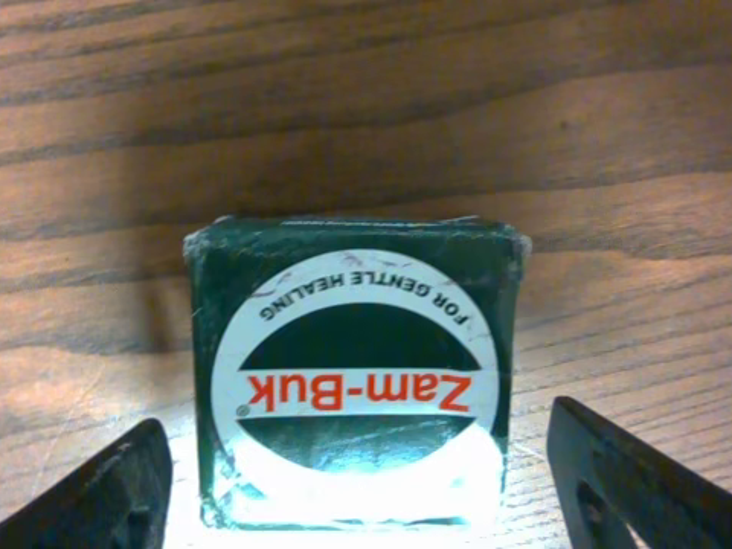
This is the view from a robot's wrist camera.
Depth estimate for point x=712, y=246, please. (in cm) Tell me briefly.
The camera is separated from point x=712, y=246 by 12.7 cm.

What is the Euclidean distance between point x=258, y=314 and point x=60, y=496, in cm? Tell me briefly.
Measured point to point, point x=258, y=314 and point x=60, y=496 are 4.0 cm apart.

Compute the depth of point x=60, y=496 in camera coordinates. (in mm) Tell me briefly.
From where the picture was taken, point x=60, y=496 is about 65 mm away.

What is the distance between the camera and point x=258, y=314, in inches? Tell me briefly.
The estimated depth of point x=258, y=314 from the camera is 3.6 in.

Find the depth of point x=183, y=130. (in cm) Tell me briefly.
The distance between the lens and point x=183, y=130 is 10.8 cm.

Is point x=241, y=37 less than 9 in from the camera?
Yes.

